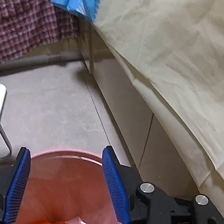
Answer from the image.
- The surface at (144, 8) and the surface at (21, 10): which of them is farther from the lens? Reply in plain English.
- The surface at (21, 10).
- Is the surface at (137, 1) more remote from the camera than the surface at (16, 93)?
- nope
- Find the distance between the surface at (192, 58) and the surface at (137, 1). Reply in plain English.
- It comes to 15.1 centimetres.
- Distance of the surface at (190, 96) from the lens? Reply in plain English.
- About 18.3 centimetres.
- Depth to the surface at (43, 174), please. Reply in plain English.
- The surface at (43, 174) sits about 35.4 centimetres away.
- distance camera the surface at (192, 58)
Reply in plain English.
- It's about 17.6 centimetres away.
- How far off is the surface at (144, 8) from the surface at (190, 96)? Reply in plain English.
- Looks like 14.8 centimetres.
